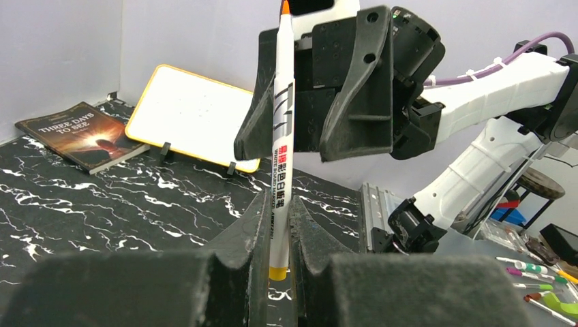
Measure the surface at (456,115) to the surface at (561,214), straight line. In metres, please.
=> Close to 2.760 metres.
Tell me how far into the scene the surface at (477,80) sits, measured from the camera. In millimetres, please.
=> 360 millimetres, roughly.
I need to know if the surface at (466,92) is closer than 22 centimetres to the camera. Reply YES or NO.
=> NO
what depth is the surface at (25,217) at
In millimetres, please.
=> Somewhere near 427 millimetres.
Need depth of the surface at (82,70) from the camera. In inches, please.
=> Estimated at 27.0 inches.
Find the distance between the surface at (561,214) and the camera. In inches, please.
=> Roughly 88.4 inches.
